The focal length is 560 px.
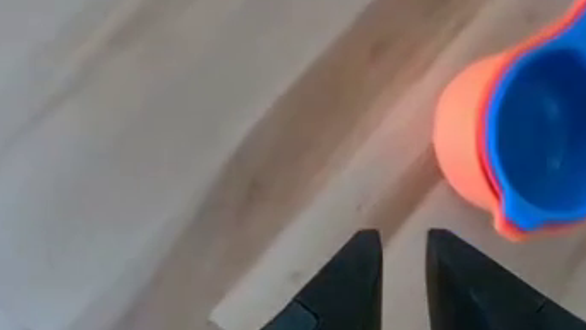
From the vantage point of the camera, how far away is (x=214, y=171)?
25.8 centimetres

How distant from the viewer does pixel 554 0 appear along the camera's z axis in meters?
0.286

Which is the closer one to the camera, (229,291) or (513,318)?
(513,318)

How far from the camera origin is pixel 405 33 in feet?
0.889

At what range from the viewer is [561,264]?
0.970ft

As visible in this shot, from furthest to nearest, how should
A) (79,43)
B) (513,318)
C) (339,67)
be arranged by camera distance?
1. (339,67)
2. (79,43)
3. (513,318)

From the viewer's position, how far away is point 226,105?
0.257m

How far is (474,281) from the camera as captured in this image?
7.9cm

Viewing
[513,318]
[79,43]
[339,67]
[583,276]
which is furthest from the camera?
[583,276]

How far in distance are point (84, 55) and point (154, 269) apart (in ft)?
0.319

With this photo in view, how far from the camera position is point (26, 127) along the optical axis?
0.797 ft

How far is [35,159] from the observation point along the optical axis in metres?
0.244

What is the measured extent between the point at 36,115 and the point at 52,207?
39 millimetres

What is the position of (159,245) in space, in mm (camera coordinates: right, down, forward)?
(-58, 36, 256)

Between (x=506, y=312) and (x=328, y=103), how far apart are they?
20.3 centimetres

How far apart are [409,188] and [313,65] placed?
78mm

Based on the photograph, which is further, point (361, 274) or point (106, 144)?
point (106, 144)

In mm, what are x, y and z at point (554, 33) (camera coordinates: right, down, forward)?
(112, -57, 225)

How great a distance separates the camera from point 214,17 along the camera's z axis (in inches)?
9.99

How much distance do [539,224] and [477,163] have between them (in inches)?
1.45

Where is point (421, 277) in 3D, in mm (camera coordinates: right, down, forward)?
(67, 58, 280)

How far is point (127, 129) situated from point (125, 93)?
1.6cm

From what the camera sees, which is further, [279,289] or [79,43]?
[279,289]
